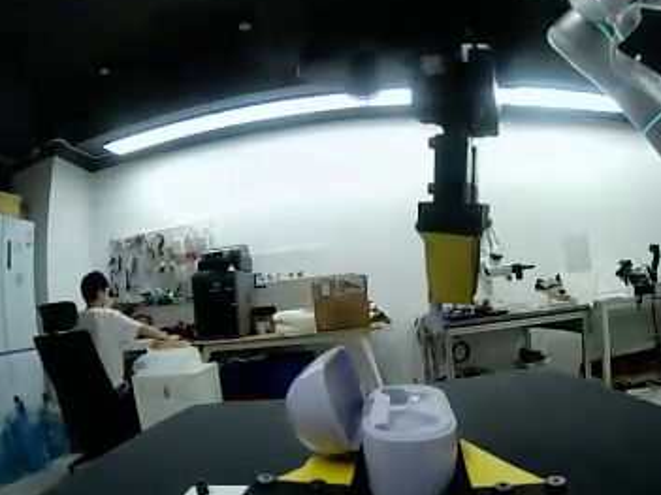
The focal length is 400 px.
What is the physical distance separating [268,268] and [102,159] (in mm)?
2335

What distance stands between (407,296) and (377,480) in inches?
119.39

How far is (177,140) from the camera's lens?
11.949 ft

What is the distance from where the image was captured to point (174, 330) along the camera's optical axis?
3.183m

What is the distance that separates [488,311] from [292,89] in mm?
2158

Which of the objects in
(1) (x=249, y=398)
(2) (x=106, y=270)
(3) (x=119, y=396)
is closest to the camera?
(3) (x=119, y=396)

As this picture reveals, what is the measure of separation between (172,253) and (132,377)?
1.517 metres

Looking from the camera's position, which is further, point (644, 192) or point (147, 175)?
point (147, 175)

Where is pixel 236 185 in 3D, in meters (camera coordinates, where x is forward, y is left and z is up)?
(3.452, 0.847, 0.556)

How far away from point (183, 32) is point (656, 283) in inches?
170.70

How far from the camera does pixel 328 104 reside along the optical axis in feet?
9.766

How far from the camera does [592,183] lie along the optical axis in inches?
117.63

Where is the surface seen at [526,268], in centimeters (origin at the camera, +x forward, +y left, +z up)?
(242.5, -129.9, -12.1)

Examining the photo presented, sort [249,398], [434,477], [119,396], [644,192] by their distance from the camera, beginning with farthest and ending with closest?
[644,192] → [249,398] → [119,396] → [434,477]

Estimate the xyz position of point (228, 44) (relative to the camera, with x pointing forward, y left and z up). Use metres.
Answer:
(3.135, 0.978, 1.797)

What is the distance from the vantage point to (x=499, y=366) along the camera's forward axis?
2.809 m

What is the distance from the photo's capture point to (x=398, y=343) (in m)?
2.980

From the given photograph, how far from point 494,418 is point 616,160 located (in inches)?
146.28

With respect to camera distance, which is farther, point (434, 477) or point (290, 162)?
point (290, 162)

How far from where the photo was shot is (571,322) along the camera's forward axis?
2.314 meters

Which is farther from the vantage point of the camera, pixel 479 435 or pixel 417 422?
pixel 479 435

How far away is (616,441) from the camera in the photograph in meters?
0.268

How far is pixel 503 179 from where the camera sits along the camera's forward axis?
3121mm
